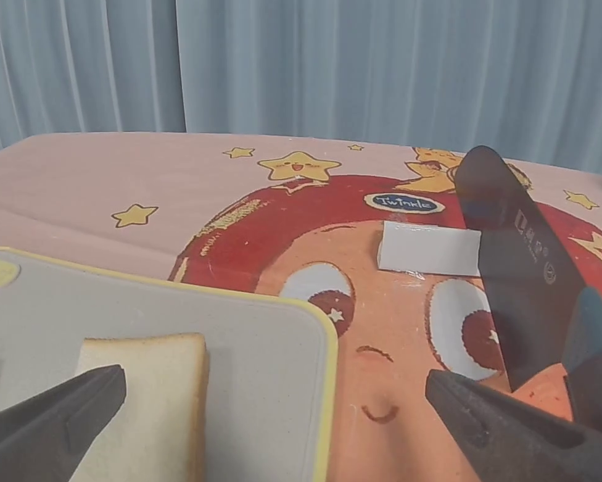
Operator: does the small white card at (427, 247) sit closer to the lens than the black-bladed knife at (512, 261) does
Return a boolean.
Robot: False
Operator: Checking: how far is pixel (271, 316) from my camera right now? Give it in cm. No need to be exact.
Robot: 15
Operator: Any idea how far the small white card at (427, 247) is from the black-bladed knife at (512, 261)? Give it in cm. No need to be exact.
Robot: 5
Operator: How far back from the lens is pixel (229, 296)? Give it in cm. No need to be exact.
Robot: 16
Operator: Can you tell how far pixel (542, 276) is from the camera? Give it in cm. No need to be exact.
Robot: 11
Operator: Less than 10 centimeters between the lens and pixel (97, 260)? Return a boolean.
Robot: False
